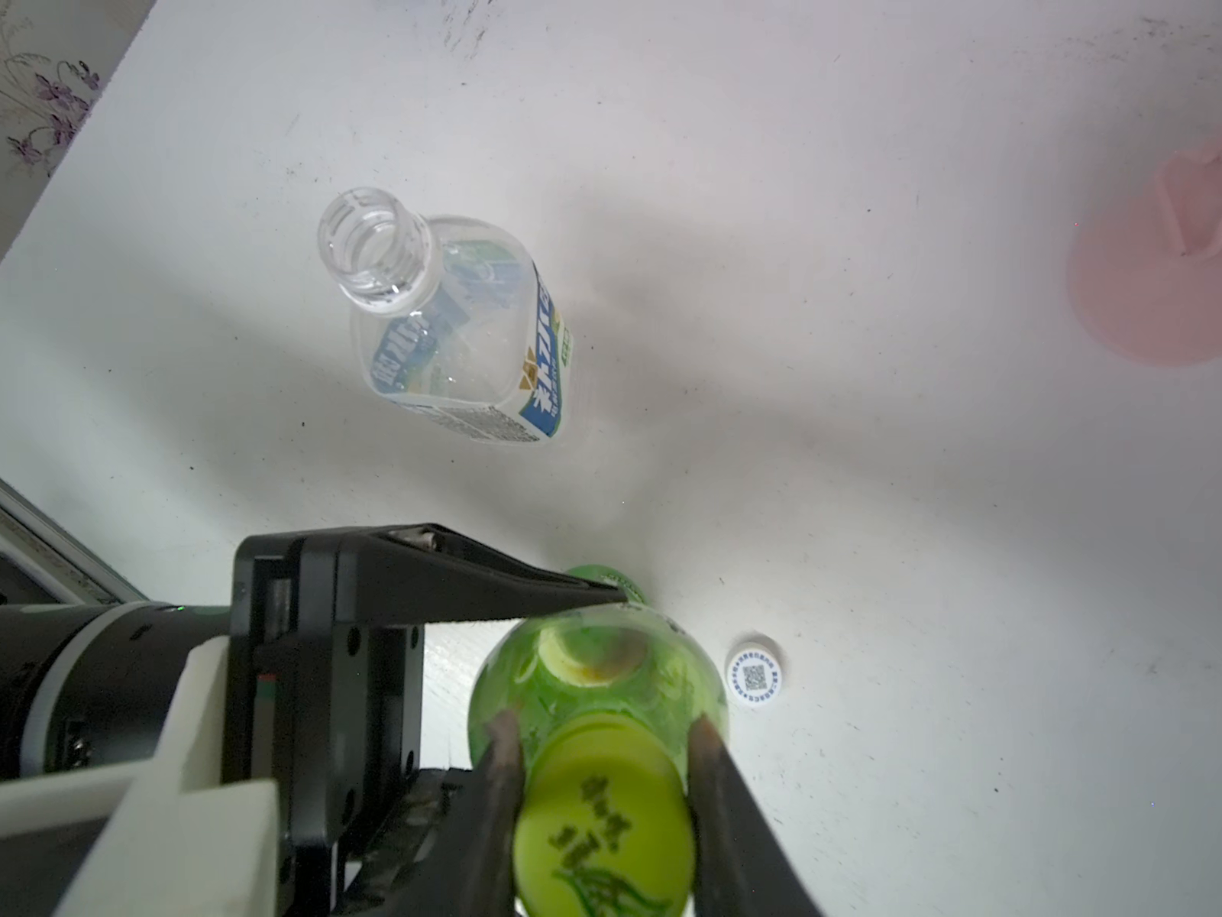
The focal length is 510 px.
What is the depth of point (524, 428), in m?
0.232
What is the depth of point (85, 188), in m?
0.421
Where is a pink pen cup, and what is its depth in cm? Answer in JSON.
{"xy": [1197, 269], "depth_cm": 24.2}
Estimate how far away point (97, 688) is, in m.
0.129
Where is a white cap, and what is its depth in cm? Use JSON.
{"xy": [754, 666], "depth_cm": 29.0}
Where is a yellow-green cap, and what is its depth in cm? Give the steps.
Position in the image: (606, 838)
Edge pixels: (520, 815), (688, 815)
Size in pixels = 688 - 520 = 168 px
True size: about 2.5 cm
Distance = focal length * true size / size in pixels = 510 * 2.5 / 168 = 7.6 cm
